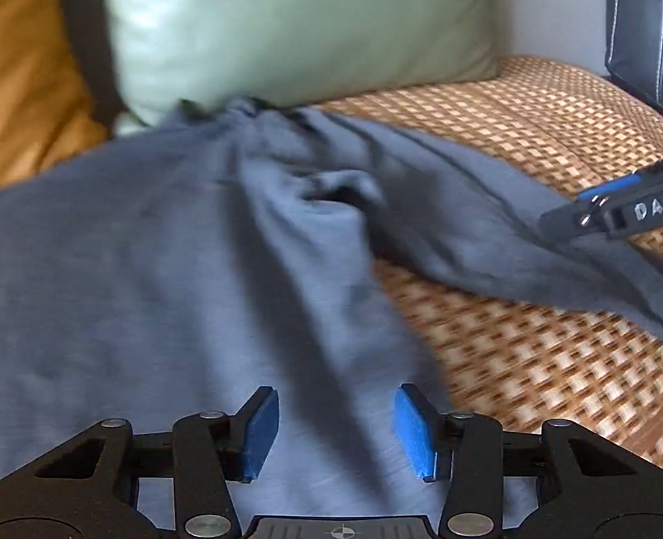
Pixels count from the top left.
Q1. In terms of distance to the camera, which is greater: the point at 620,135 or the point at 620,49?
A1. The point at 620,49.

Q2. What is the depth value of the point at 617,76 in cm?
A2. Approx. 55.3 centimetres.

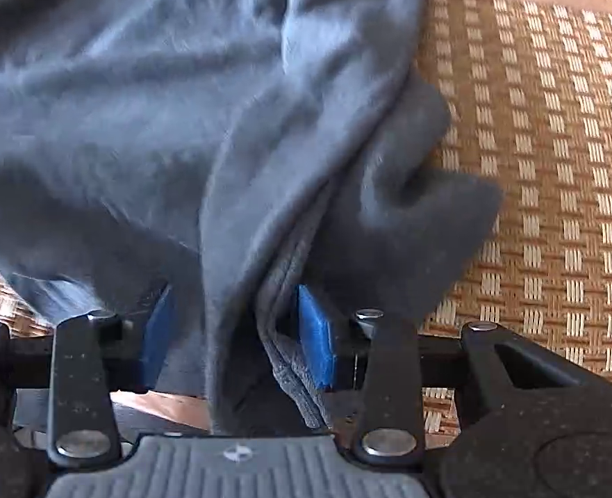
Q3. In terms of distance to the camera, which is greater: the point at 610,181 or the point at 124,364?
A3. The point at 610,181.

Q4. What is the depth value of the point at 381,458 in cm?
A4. Approx. 6.0 centimetres.

